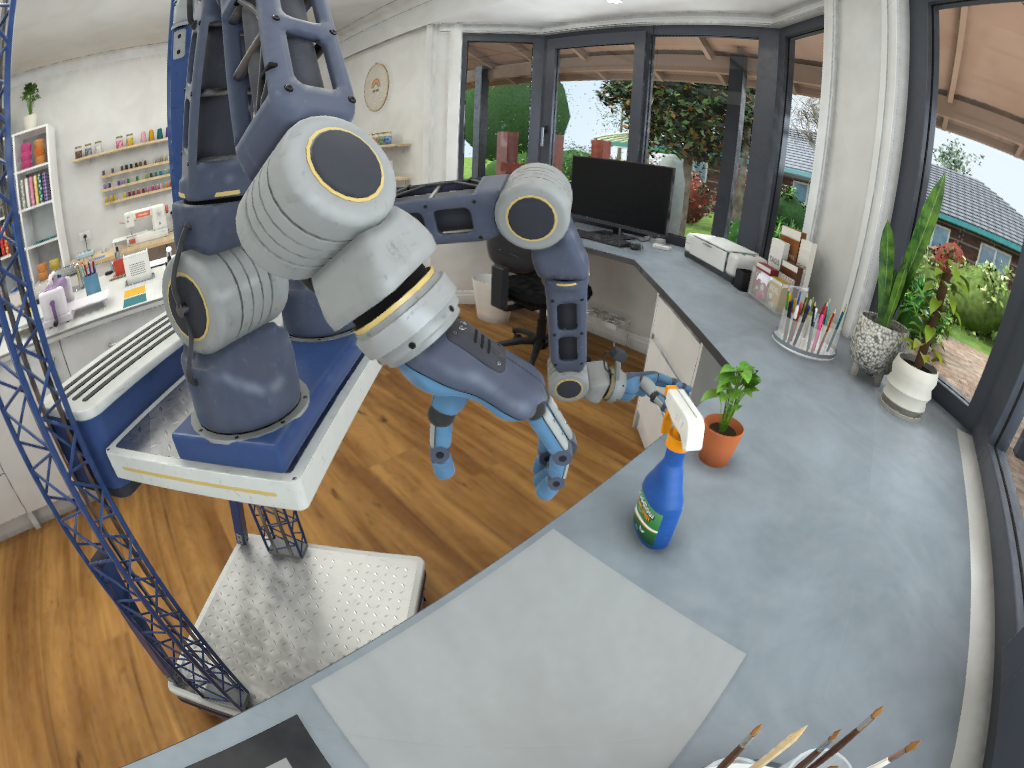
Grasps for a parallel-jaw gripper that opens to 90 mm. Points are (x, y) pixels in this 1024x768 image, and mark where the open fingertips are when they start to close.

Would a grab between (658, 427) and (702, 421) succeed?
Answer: Yes

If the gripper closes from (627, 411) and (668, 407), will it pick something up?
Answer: No

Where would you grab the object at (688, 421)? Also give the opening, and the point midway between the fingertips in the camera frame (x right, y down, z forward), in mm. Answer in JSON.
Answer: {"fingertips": [[662, 436], [707, 427]], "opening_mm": 72, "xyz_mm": [217, 60, 548]}

